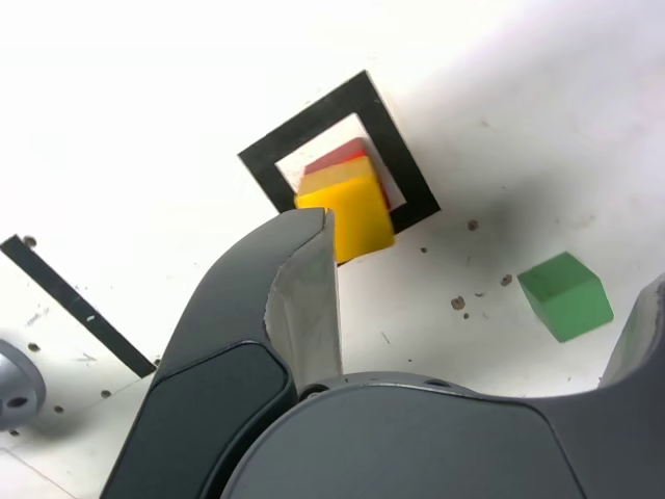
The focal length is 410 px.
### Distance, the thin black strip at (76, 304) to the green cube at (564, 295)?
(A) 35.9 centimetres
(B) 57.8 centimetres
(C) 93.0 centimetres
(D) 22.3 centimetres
A

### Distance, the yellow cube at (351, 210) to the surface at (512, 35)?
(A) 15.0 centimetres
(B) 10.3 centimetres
A

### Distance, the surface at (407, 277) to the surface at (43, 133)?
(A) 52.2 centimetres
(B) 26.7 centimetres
B

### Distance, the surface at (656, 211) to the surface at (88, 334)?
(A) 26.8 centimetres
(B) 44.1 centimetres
B

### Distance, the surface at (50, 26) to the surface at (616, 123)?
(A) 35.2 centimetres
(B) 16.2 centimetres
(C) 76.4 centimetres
A

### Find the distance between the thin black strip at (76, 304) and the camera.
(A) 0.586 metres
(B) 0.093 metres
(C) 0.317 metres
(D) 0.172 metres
C

